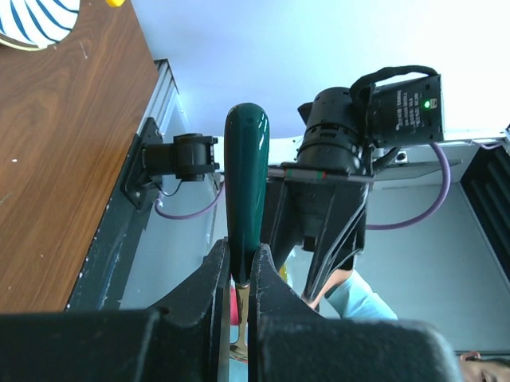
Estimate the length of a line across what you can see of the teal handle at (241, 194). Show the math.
Physical size ≈ 1.4 cm
Edge pixels: (225, 194), (264, 194)
Size in the image = 264 - 225 = 39 px
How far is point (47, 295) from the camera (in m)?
0.362
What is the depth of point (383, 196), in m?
2.937
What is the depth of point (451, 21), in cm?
68.9
